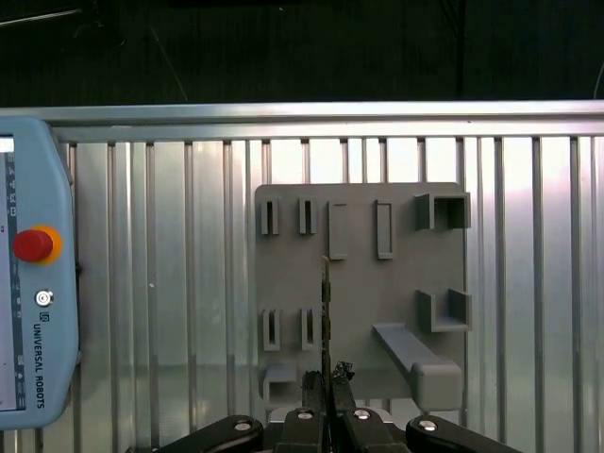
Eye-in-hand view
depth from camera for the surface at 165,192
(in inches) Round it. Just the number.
15
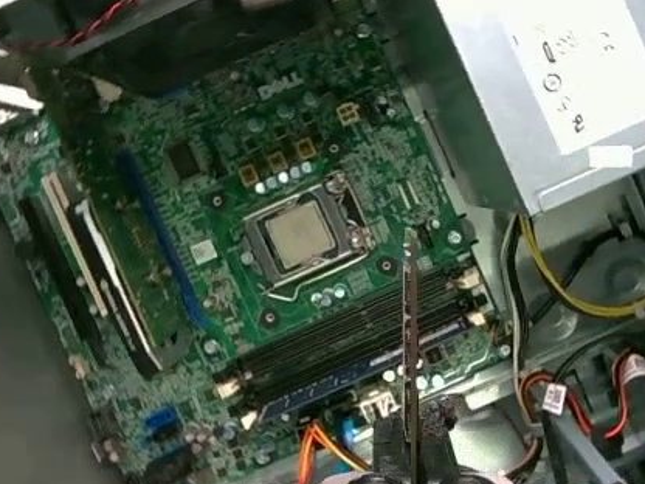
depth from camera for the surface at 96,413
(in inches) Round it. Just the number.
15
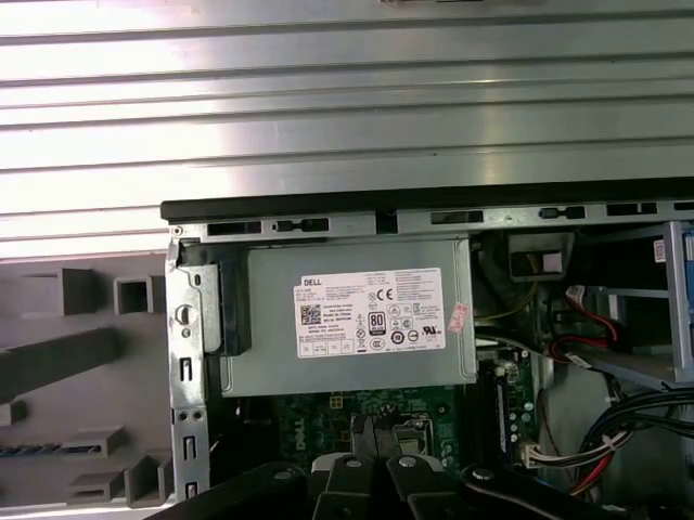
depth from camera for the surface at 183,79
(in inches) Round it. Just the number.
15
